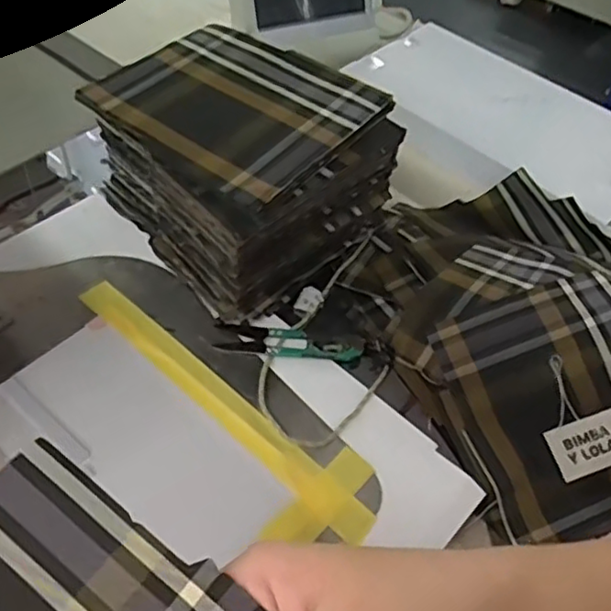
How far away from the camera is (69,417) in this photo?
1.374 feet

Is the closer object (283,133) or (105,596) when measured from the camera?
(105,596)

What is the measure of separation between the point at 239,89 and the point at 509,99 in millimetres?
301

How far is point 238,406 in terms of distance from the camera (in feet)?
1.410

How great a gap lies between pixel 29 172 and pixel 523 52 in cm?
205.1

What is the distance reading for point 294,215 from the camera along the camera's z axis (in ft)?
1.377

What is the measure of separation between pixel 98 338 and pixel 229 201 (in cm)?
15.0

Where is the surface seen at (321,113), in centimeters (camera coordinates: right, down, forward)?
(1.1, -13.1, 44.2)

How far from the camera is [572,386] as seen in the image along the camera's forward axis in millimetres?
432

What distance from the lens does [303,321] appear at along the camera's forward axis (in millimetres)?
480

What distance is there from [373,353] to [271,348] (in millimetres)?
73

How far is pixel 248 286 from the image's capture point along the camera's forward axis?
442 mm

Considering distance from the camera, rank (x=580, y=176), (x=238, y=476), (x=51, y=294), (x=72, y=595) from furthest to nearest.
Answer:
(x=580, y=176) > (x=51, y=294) > (x=238, y=476) > (x=72, y=595)

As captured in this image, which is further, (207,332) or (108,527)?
(207,332)

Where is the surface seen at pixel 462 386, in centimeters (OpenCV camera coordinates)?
(10.6, 5.5, 43.6)

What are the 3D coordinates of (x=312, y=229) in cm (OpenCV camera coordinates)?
(0.5, -5.4, 45.8)

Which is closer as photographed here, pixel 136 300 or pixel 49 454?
pixel 49 454

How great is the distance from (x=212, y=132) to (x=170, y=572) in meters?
0.296

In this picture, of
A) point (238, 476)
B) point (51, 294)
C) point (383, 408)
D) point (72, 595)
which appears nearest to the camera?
point (72, 595)

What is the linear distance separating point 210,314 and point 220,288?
28mm

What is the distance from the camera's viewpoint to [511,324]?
44.3 centimetres

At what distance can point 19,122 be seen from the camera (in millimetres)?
598

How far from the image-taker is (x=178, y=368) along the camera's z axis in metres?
0.446
